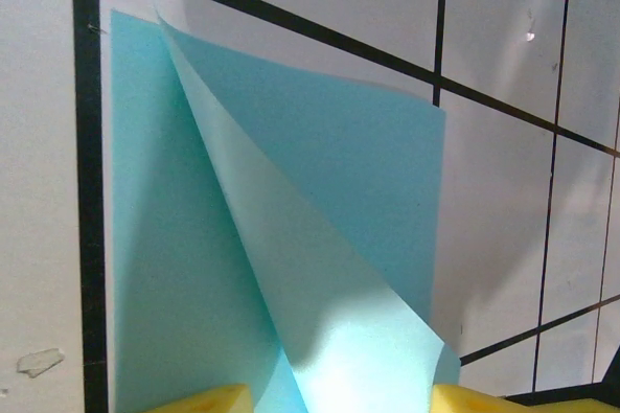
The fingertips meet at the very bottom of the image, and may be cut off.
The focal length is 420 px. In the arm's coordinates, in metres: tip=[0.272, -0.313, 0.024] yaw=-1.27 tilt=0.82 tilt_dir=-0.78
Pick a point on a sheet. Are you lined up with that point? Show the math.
Sheet: pixel (345, 346)
Going straight down, the gripper lands at: (325, 397)
Error right in the image ≈ 0.002 m
Error up in the image ≈ 0.013 m
Image right, in the arm's axes = (cos(yaw), sin(yaw)) = (cos(-1.27), sin(-1.27)) = (0.296, -0.955)
Image up, in the arm's axes = (-sin(yaw), cos(yaw)) = (0.955, 0.296)
Move = error right × image right + error up × image up = 0.002 × (0.296, -0.955) + 0.013 × (0.955, 0.296) = (0.013, 0.002) m
Goal = tip + move = (0.272, -0.313) + (0.013, 0.002) = (0.285, -0.311) m
Distance to move = √(0.013² + 0.002²) = 0.013 m
Lined up (within 0.02 m)? 0.013 < 0.02, so yes
